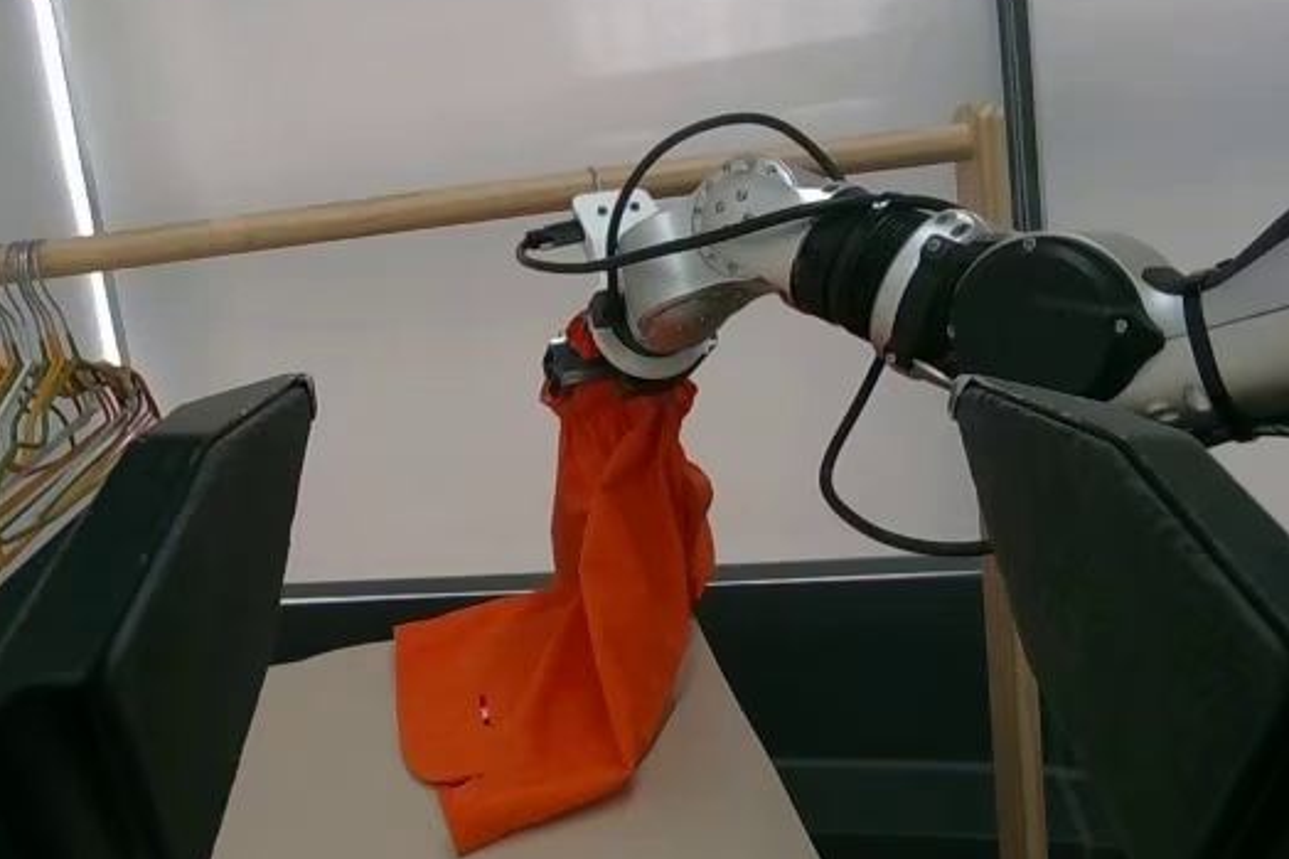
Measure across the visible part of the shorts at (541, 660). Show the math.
Physical size ≈ 24.3 cm
Opposite edges: (446, 817), (680, 432)
Apparent size = √((680 − 446)² + (817 − 432)²) = 451 px
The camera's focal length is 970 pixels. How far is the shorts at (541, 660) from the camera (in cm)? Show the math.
Depth = focal length × physical size / apparent size = 970 × 24.3 / 451 = 52.3 cm
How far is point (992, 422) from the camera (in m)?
0.099
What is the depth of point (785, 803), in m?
0.452
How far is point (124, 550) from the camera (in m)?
0.067
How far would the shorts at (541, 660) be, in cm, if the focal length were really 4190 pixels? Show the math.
Depth = focal length × physical size / apparent size = 4190 × 24.3 / 451 = 225.8 cm
